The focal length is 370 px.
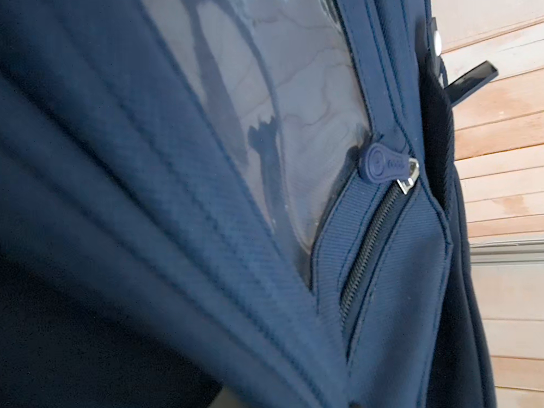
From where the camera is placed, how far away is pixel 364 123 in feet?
0.441

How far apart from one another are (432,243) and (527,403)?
699 mm

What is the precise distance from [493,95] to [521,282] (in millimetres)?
427

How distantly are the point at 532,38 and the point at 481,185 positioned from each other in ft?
0.906

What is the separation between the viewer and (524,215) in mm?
667

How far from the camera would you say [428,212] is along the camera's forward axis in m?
0.146

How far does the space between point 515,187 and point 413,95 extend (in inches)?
23.81

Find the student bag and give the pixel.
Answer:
[45, 195]

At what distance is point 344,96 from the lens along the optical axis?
127 mm

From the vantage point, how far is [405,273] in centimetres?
12.7

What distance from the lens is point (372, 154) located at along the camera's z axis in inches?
5.04

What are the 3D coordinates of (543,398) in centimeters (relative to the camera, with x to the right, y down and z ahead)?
(50.0, 33.6, 59.1)

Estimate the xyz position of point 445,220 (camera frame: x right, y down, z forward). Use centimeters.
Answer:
(7.6, 0.7, 15.0)

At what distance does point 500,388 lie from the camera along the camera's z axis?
0.636 meters

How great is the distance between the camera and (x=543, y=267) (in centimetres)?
70.0
